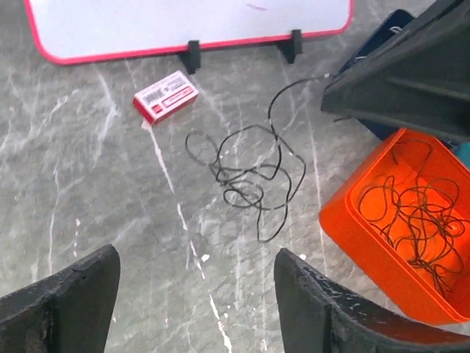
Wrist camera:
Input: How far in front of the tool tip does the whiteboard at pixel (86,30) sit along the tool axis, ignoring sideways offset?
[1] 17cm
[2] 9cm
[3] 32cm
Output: [3]
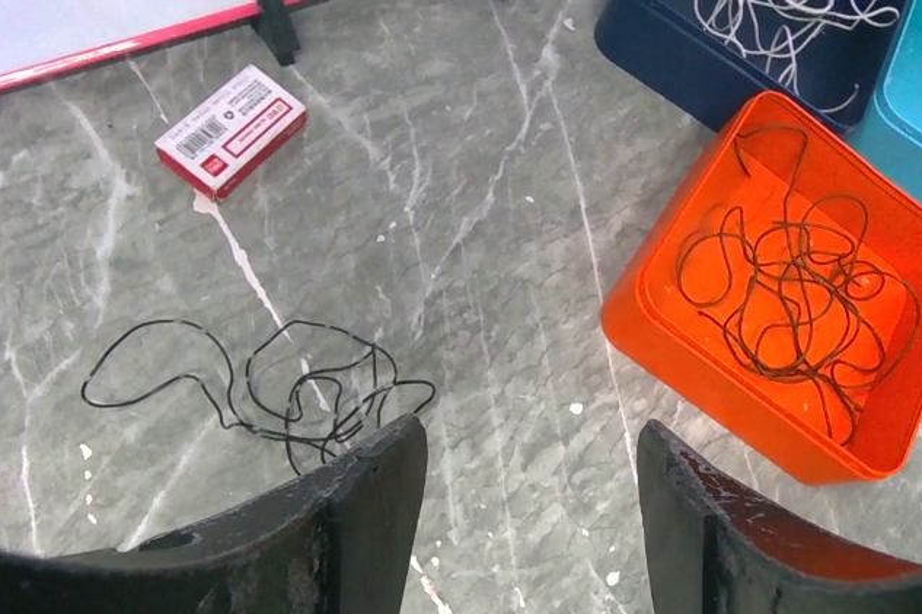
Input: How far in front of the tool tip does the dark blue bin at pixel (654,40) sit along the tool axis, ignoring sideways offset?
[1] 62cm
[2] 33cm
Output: [2]
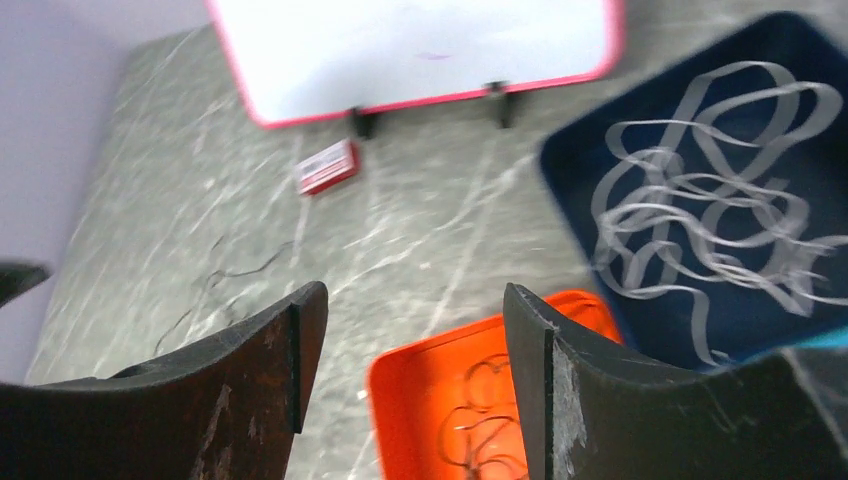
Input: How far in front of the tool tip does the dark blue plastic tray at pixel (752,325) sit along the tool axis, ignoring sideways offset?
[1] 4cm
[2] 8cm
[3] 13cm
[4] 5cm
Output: [4]
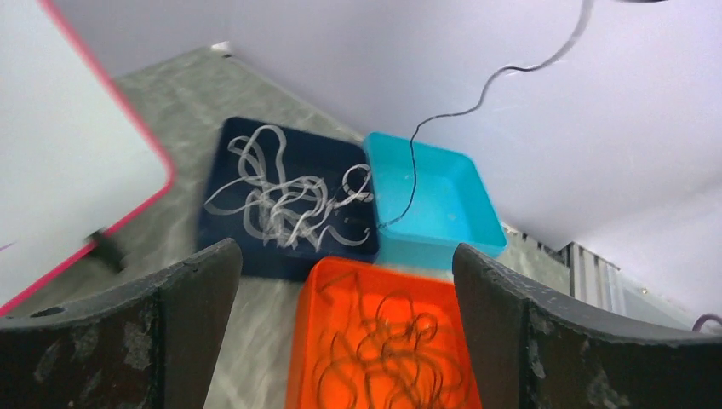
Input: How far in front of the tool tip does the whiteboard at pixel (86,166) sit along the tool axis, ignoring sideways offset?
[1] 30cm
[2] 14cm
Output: [2]
